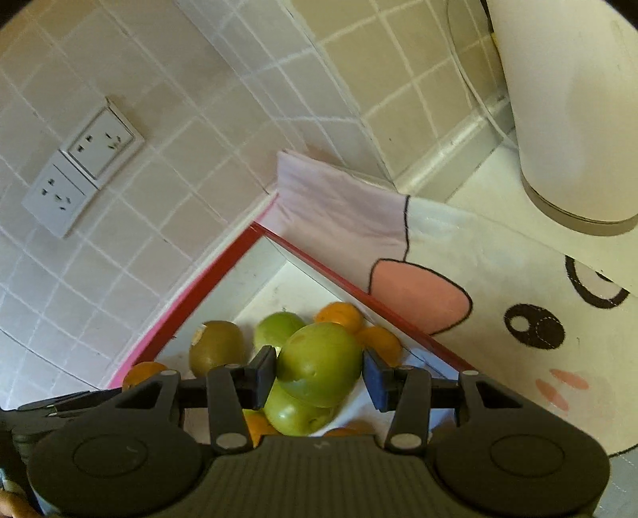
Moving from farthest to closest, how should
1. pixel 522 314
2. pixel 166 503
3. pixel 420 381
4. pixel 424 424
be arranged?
pixel 522 314 → pixel 420 381 → pixel 424 424 → pixel 166 503

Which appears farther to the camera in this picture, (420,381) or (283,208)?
(283,208)

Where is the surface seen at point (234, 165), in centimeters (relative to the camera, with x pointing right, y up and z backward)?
(-11.6, 15.9, -37.7)

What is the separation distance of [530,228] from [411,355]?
170 mm

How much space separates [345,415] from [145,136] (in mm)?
377

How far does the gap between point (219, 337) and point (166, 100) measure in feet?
0.97

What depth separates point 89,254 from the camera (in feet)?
1.04

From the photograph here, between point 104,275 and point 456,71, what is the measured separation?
0.51m

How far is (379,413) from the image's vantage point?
195 mm

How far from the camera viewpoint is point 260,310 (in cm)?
32.0

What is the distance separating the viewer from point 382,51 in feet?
0.66

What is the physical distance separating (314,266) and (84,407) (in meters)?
0.24

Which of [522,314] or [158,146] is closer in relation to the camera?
[522,314]

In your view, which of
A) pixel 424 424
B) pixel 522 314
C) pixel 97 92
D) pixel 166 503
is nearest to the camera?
pixel 166 503

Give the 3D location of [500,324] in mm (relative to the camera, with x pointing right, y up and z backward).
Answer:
(127, -30, -181)

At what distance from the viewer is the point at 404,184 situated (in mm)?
280

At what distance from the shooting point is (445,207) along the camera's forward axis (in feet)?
0.75

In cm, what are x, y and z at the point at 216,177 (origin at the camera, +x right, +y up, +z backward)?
(-13.9, 14.2, -37.2)

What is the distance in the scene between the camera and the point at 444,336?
7.96 inches

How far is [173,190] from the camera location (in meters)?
0.35

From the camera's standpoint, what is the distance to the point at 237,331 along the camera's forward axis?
0.28m

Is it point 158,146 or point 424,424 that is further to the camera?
point 158,146

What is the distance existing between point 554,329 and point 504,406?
0.13m
